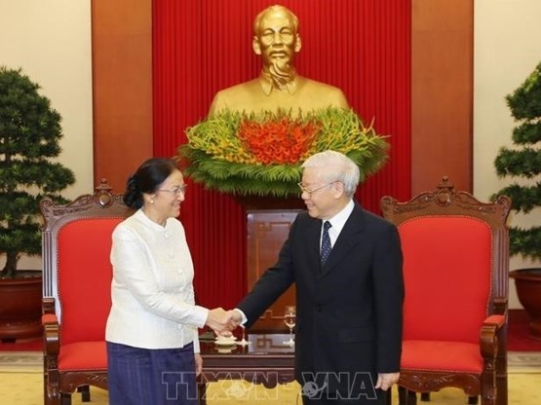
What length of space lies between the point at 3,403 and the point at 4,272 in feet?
6.54

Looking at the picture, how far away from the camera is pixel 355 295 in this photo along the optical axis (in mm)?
2795

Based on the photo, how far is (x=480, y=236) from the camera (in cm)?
427

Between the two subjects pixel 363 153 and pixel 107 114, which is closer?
pixel 363 153

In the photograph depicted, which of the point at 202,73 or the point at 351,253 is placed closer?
the point at 351,253

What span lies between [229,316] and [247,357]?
897 mm

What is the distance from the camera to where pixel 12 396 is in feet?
15.7

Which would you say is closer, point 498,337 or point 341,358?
point 341,358

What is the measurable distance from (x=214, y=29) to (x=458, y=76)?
1.88 metres

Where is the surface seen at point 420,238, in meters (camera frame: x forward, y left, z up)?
(4.38, -0.73, -0.17)

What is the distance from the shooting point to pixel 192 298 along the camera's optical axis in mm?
3023

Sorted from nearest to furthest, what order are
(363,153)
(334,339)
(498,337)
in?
1. (334,339)
2. (498,337)
3. (363,153)

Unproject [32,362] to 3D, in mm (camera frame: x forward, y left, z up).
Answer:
(5663, 1493, -1007)

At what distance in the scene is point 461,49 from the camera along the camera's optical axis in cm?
665

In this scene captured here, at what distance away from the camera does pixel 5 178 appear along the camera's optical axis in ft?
20.7

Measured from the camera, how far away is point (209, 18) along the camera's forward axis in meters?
6.93

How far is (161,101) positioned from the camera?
22.8 feet

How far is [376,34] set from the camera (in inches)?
270

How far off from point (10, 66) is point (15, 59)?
0.22 feet

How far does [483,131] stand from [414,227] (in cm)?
282

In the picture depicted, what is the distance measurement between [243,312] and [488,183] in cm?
430

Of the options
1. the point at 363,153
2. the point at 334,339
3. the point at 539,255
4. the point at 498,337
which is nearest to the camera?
the point at 334,339

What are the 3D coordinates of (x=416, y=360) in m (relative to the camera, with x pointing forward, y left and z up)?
(3.90, -0.63, -0.68)
